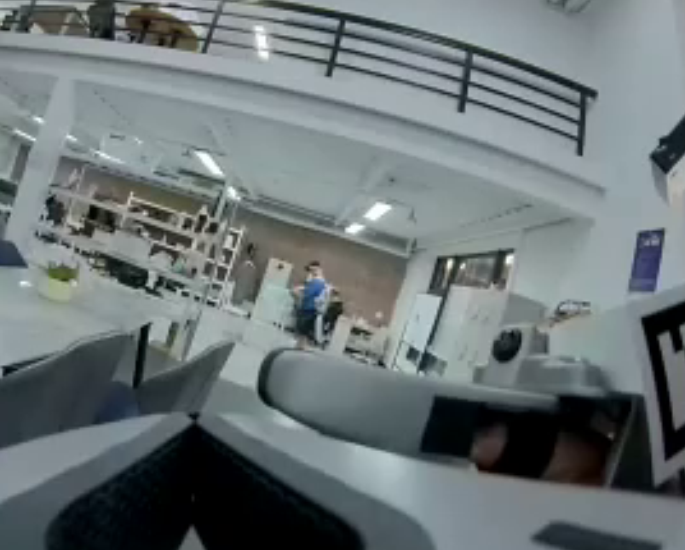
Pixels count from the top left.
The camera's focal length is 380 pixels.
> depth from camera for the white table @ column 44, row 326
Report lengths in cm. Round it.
Its depth is about 82 cm.
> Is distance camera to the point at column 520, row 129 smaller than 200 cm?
No
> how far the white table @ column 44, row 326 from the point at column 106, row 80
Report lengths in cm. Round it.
About 340 cm apart.
